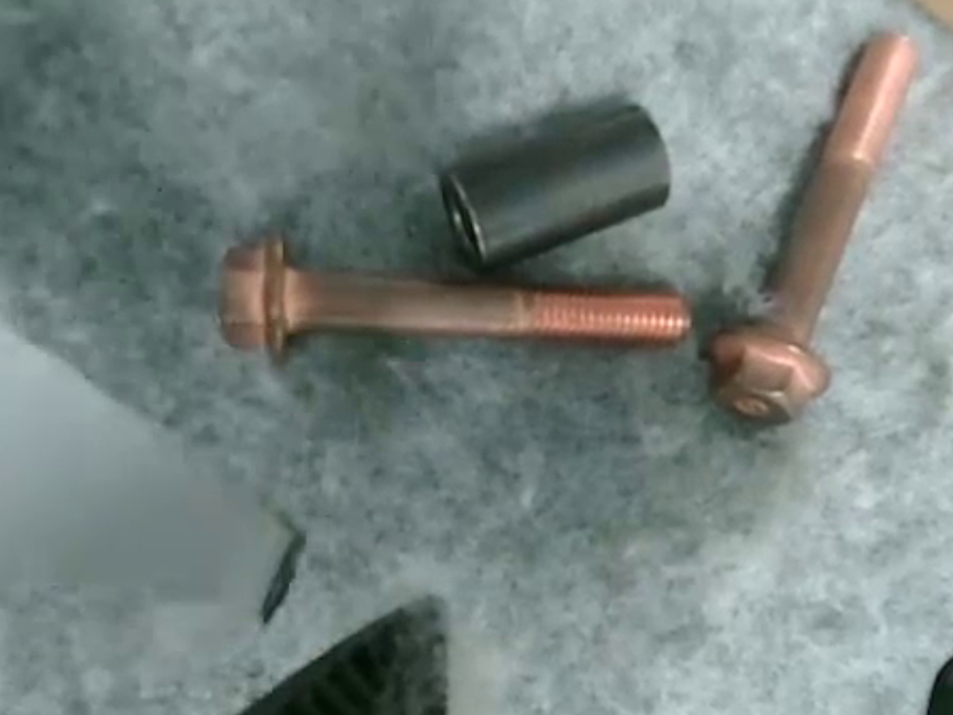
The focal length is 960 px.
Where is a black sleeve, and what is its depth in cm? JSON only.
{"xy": [560, 181], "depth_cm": 15.1}
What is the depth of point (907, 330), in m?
0.171
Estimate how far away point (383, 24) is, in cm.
16.5
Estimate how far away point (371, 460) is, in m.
0.155
